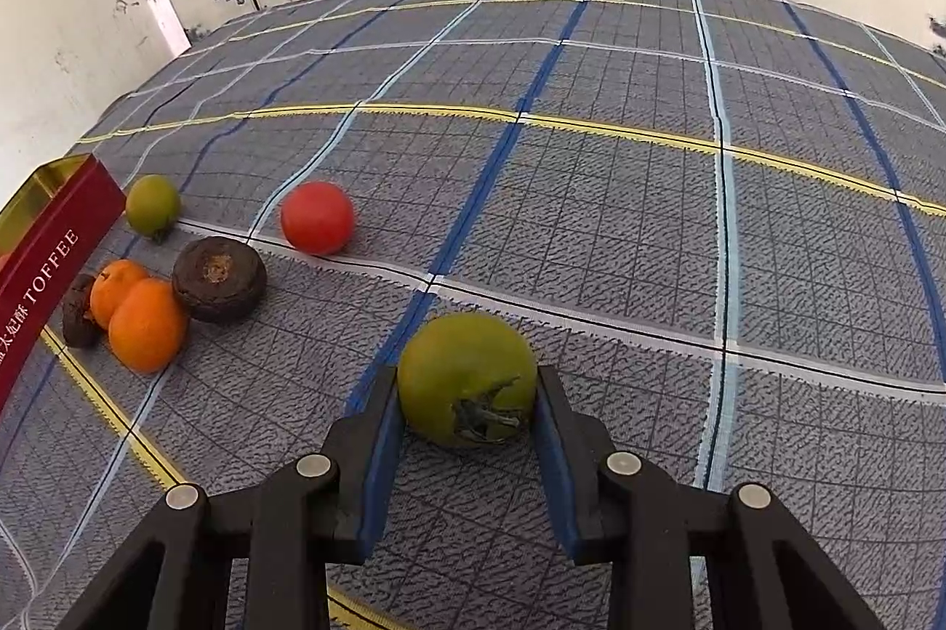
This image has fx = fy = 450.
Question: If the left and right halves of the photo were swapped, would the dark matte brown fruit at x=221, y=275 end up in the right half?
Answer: yes

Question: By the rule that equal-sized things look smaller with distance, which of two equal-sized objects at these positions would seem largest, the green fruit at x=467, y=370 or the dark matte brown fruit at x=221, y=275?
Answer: the green fruit

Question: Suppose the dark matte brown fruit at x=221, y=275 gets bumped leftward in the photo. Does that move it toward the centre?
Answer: no

